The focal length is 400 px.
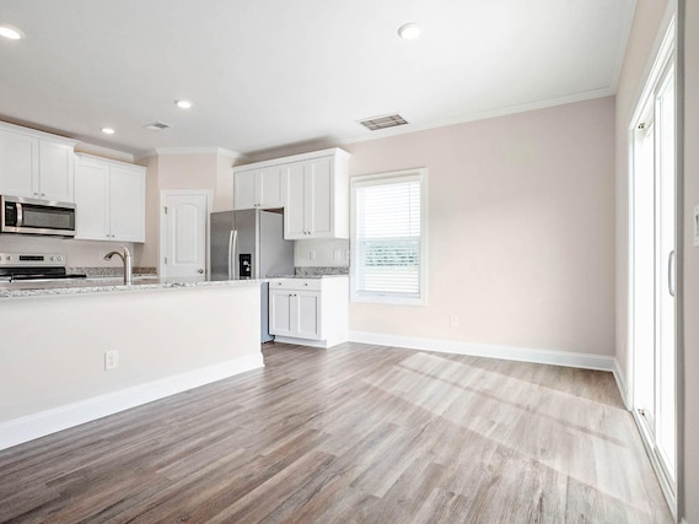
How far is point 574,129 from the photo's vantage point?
3.79 meters

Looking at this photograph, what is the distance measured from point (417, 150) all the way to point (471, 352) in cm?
237

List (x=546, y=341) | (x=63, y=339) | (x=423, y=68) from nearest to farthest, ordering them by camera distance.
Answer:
(x=63, y=339), (x=423, y=68), (x=546, y=341)

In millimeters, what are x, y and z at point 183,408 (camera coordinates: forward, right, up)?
(2737, -1150, -1013)

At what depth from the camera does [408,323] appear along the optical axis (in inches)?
183

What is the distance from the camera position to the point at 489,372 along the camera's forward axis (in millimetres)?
3622

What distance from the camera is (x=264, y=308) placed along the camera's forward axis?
498cm

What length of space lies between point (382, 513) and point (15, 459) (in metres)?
1.90

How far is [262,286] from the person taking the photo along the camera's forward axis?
4.98 meters

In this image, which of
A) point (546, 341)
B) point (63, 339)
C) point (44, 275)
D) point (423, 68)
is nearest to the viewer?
point (63, 339)

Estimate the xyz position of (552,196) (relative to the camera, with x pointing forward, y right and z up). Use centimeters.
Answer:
(389, 198, 64)

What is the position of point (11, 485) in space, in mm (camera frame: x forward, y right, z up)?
(1790, -1537, -1017)

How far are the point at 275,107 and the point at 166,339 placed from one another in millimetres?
2525

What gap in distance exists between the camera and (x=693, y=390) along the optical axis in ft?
4.23

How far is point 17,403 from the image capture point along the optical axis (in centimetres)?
222

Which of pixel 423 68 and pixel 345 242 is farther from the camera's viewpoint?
pixel 345 242

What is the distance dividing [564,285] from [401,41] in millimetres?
2666

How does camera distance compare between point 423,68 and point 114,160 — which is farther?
point 114,160

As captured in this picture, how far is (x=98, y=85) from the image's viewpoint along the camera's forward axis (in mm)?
3533

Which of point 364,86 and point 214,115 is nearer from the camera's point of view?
point 364,86

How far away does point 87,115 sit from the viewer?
4.25 meters

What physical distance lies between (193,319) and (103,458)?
1.28 metres

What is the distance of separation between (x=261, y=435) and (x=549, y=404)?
78.9 inches
